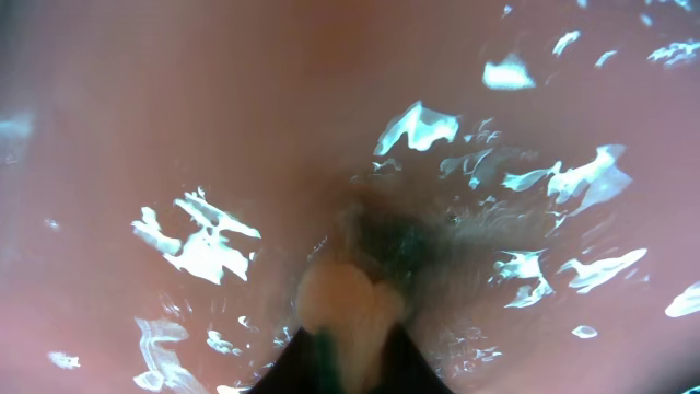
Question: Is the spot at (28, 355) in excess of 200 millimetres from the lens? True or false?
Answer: false

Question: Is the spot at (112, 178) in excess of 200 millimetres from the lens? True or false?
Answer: false

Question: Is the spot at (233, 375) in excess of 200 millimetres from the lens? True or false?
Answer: false

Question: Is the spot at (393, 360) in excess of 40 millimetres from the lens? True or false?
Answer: true

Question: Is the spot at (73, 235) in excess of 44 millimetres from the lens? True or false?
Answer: true

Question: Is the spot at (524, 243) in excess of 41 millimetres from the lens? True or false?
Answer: true

